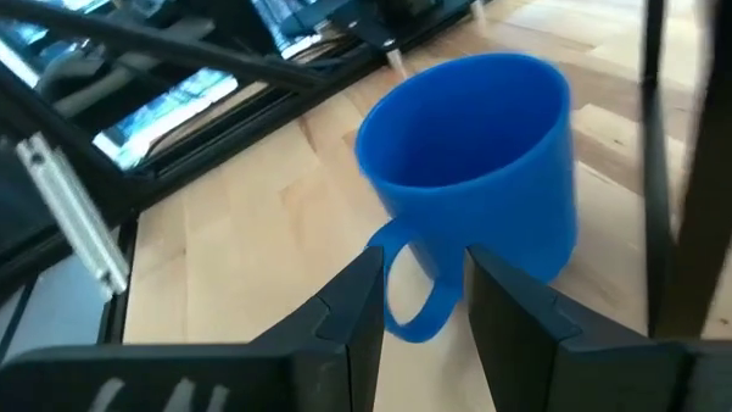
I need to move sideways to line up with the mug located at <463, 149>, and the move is 2.7 cm right.
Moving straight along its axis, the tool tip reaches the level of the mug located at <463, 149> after 11.1 cm.
